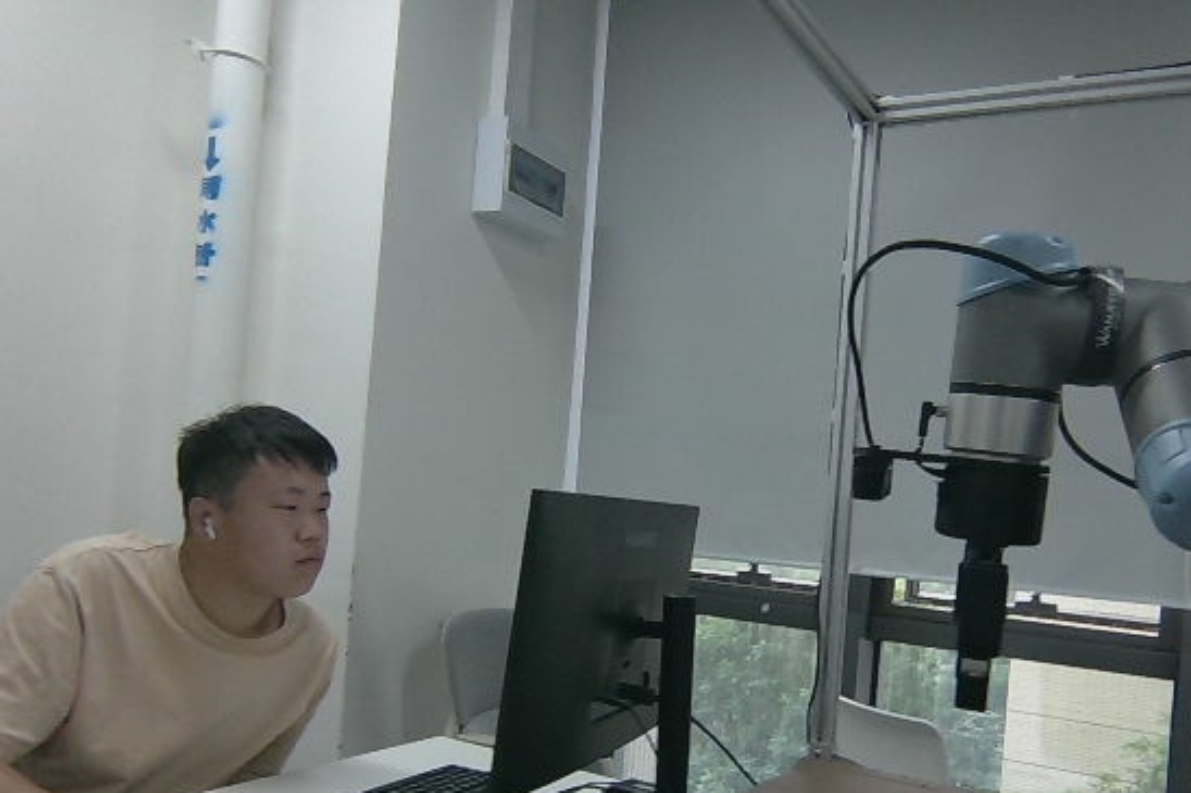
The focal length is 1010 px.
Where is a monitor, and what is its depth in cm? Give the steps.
Position in the image: (605, 559)
Endpoints: (589, 765), (608, 499)
Apparent size = √((608 − 589)² + (765 − 499)²) = 267 px
Actual size ≈ 31.5 cm
Depth = focal length × actual size ÷ apparent size = 1010 × 31.5 ÷ 267 = 119.2 cm
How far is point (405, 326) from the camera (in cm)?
233.4
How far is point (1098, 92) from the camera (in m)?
1.22
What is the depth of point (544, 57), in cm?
276.1
